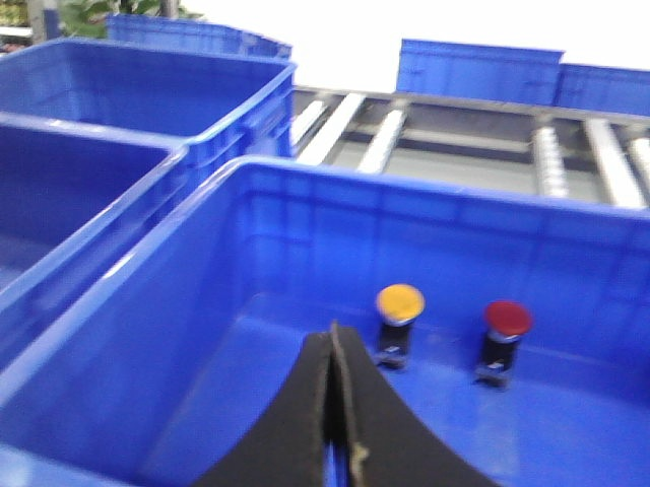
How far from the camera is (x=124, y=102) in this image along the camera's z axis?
83.7 cm

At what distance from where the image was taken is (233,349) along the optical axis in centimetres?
47.0

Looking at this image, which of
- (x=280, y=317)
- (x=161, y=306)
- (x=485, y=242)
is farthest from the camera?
(x=280, y=317)

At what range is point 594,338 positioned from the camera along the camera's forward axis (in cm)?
44.8

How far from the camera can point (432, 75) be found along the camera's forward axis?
4.015ft

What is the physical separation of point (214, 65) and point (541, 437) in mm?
641

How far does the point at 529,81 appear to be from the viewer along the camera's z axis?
116.7cm

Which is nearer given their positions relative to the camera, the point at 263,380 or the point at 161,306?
the point at 161,306

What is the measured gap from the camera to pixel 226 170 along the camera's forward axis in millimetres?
439

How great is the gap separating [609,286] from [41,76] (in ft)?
2.725

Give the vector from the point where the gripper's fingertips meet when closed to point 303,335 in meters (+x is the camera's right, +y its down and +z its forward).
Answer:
(-0.026, 0.068, 0.370)

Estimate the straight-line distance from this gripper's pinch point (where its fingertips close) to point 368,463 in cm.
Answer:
5.1

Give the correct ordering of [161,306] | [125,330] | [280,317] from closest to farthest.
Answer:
[125,330] → [161,306] → [280,317]

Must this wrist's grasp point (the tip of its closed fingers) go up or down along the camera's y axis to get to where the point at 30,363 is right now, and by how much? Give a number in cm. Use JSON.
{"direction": "down", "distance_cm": 3.4}

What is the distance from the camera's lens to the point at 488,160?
1014 millimetres

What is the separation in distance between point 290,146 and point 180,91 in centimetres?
20.2

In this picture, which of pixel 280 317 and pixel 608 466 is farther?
pixel 280 317

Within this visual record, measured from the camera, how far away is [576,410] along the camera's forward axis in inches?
16.54

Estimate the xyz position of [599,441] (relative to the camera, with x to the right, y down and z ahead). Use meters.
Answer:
(0.213, 0.164, 0.395)

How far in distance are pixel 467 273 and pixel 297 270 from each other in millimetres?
167

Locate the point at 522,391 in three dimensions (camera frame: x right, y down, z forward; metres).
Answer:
(0.169, 0.138, 0.437)

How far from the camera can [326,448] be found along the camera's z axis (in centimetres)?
7.9

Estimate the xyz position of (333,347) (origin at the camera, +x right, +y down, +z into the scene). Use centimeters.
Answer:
(0.1, 2.4, 10.3)

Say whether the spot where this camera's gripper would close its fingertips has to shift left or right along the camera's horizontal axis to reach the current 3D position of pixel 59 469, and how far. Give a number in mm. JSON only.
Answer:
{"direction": "left", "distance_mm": 118}

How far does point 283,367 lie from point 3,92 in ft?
2.019

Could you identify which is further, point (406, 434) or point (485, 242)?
point (485, 242)

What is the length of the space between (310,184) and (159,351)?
18.7 centimetres
